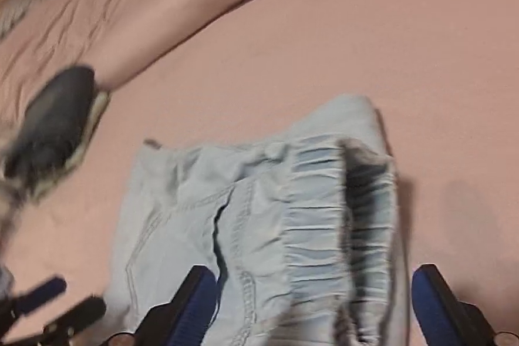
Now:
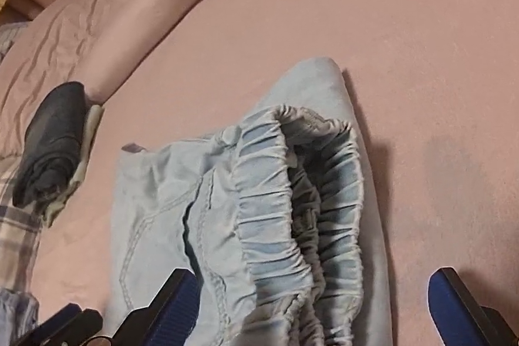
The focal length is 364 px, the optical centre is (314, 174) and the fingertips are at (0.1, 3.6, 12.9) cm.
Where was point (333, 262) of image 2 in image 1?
[363, 273]
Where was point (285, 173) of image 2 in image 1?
[341, 192]
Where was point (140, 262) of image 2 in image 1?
[151, 254]
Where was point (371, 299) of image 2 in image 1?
[393, 308]
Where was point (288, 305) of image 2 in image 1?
[331, 303]
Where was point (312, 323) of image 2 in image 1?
[346, 321]
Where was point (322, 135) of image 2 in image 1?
[367, 165]
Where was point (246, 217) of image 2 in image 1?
[296, 225]
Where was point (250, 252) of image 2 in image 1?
[295, 256]
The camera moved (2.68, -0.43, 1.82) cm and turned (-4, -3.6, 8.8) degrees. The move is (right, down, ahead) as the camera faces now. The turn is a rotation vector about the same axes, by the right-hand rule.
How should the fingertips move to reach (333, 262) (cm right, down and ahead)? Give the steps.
Match in image 1: (363, 273)
Lens distortion: small
With the camera's turn undone = (363, 273) rotated by (4, 3.6, -8.8) degrees = (398, 237)
Parallax in x = 398 - 333 = 65 px
Pixels from centre = 398 - 314 = 84 px
Depth = (focal length · move right - pixels from centre · move ahead) / parallax = (364 · 2.68 - 84 · 1.82) / 65 = (975.52 - 152.88) / 65 = 822.64 / 65 = 12.7 cm
Right of the camera = (x - centre x) · depth / focal length = (333 - 314) · 12.7 / 364 = 0.7 cm
Down from the camera = (y - centre y) · depth / focal length = (262 - 174) · 12.7 / 364 = 3.1 cm
From the fingertips = (right, down, depth) - fingertips = (0.7, 3.1, 12.7) - (0.1, 3.6, 12.9) = (0.6, -0.5, -0.2) cm
If I closed now, would that point be between the fingertips? yes
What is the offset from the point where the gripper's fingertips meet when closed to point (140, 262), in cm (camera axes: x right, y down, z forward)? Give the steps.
Match in image 1: (151, 254)
Lens distortion: too large to triangulate
Depth ≈ 22.2 cm
Right of the camera ≈ -11.9 cm
Down from the camera ≈ 6.0 cm
From the fingertips = (right, down, depth) - fingertips = (-11.9, 6.0, 22.2) - (0.1, 3.6, 12.9) = (-12.0, 2.4, 9.3) cm
If I closed now, would that point be between the fingertips? no
